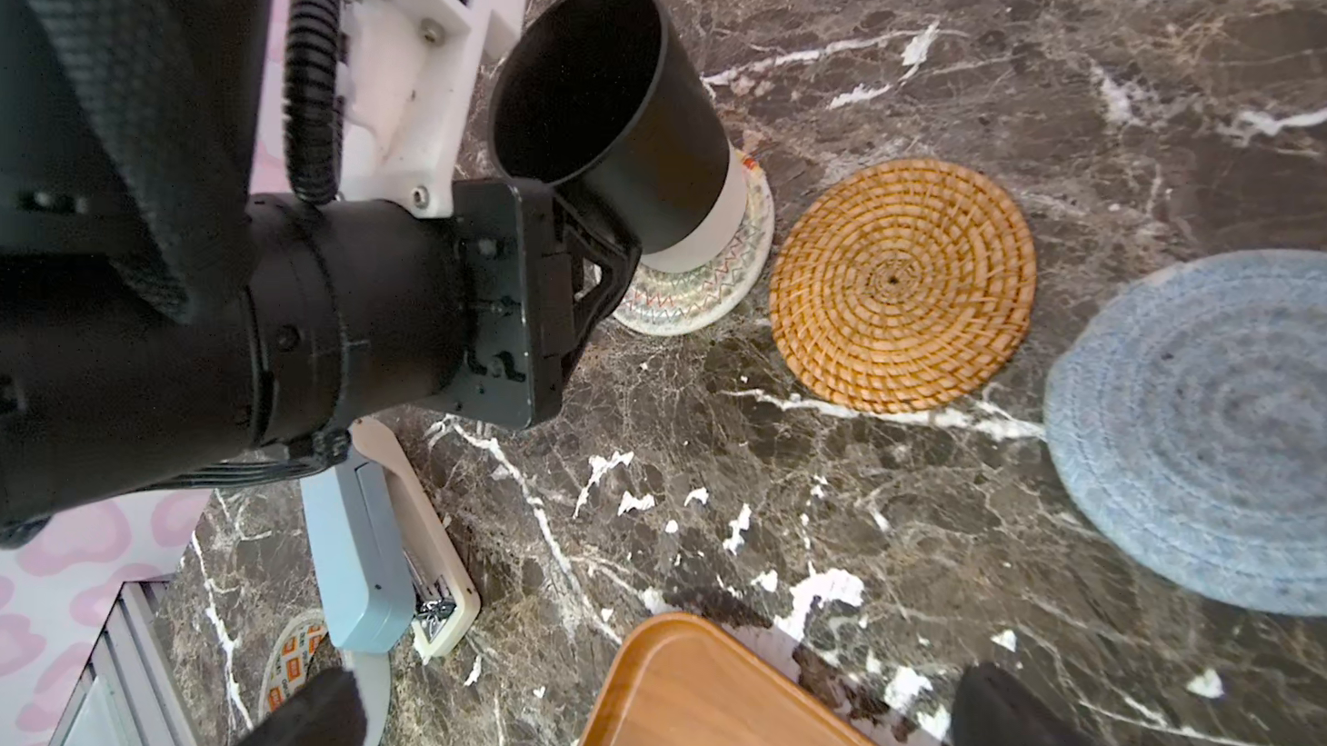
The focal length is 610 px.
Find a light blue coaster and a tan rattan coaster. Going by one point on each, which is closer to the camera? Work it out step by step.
Light blue coaster: at (1286, 432), depth ≈ 18.5 cm
Tan rattan coaster: at (900, 287), depth ≈ 25.8 cm
Depths: 18.5 < 25.8
Answer: light blue coaster
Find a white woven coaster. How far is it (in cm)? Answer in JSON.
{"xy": [693, 287], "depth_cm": 30.7}
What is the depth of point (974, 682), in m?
0.089
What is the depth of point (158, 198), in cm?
9.1
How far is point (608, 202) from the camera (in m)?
0.240
